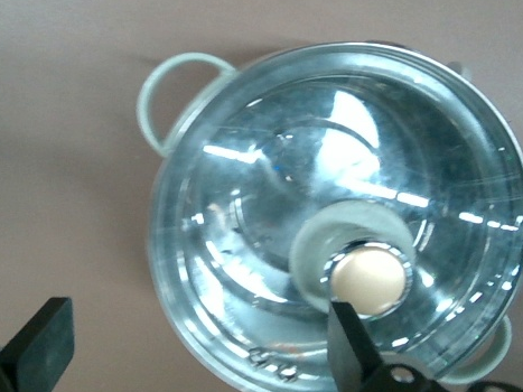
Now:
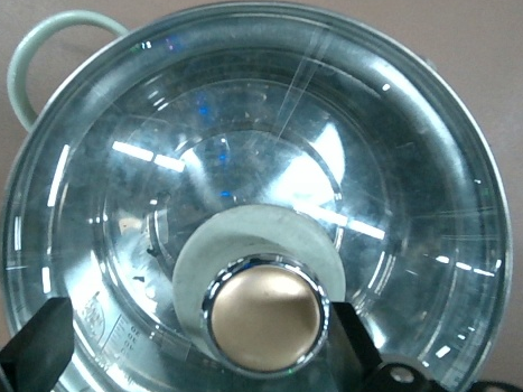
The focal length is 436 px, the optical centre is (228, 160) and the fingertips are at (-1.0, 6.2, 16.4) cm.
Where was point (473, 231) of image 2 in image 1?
[501, 194]
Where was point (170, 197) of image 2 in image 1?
[248, 186]
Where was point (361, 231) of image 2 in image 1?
[408, 202]
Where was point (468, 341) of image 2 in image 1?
[496, 286]
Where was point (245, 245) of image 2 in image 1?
[345, 230]
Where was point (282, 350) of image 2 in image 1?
[383, 300]
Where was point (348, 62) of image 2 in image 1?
[388, 76]
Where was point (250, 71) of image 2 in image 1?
[307, 82]
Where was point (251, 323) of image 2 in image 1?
[362, 285]
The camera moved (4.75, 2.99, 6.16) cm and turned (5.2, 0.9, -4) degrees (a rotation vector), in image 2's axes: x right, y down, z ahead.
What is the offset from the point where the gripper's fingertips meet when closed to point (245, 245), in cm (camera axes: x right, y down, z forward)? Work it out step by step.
Match in image 1: (345, 230)
Lens distortion: small
Corrected for the turn = (345, 230) rotated by (-5.2, -0.9, 4) degrees = (333, 279)
Shift in x = 333 - 245 = 88 px
Pixels from centre = 333 - 228 = 105 px
Depth = (focal length · move right - pixels from centre · move ahead) / shift = (436 · 4.75 - 105 · 6.16) / 88 = (2071 - 646.8) / 88 = 1424.2 / 88 = 16.2 cm
Right of the camera = (x - centre x) · depth / focal length = (245 - 228) · 16.2 / 436 = 0.6 cm
Down from the camera = (y - centre y) · depth / focal length = (245 - 160) · 16.2 / 436 = 3.2 cm
Offset = (right, down, depth) - fingertips = (0.6, 3.2, 16.2) - (-1.0, 6.2, 16.4) = (1.6, -3.0, -0.2) cm
Between the fingers? no
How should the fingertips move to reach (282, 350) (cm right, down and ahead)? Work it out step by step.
Match in image 1: (383, 300)
Lens distortion: small
Corrected for the turn = (383, 300) rotated by (-5.2, -0.9, 4) degrees = (369, 355)
Shift in x = 369 - 282 = 87 px
Pixels from centre = 369 - 228 = 141 px
Depth = (focal length · move right - pixels from centre · move ahead) / shift = (436 · 4.75 - 141 · 6.16) / 87 = (2071 - 868.56) / 87 = 1202.44 / 87 = 13.8 cm
Right of the camera = (x - centre x) · depth / focal length = (282 - 228) · 13.8 / 436 = 1.7 cm
Down from the camera = (y - centre y) · depth / focal length = (350 - 160) · 13.8 / 436 = 6.0 cm
Offset = (right, down, depth) - fingertips = (1.7, 6.0, 13.8) - (-1.0, 6.2, 16.4) = (2.7, -0.2, -2.6) cm
Between the fingers? maybe
